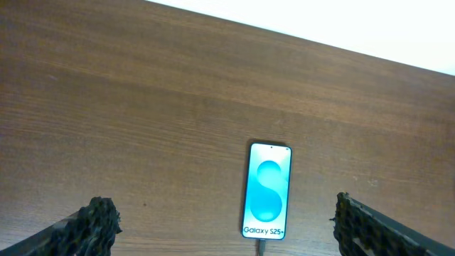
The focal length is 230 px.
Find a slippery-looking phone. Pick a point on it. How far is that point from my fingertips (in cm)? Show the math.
Where the fingertips would meet: at (226, 210), depth ≈ 9.5 cm
Slippery-looking phone: at (269, 166), depth ≈ 40.1 cm
Ahead = object depth - fingertip depth = 40.1 - 9.5 = 30.6 cm
Right of the fingertips ≈ 7.1 cm
Down from the fingertips ≈ 3.1 cm
Total distance = sqrt(ahead^2 + right^2 + down^2) = sqrt(30.6^2 + 7.1^2 + 3.1^2) = 31.6 cm
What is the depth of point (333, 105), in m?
0.446
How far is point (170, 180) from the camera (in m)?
0.378
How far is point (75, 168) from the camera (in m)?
0.356
